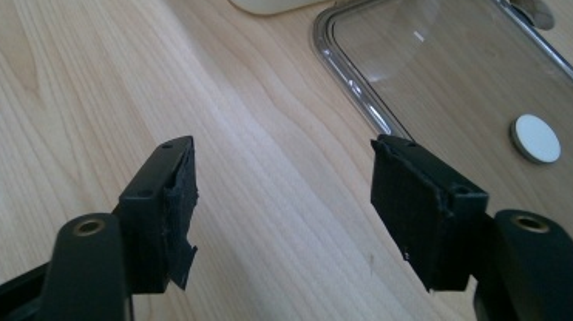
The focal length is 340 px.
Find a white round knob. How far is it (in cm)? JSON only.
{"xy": [535, 138], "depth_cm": 22.7}
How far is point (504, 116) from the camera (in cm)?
23.7
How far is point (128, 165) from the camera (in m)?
0.16
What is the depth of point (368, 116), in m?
0.21
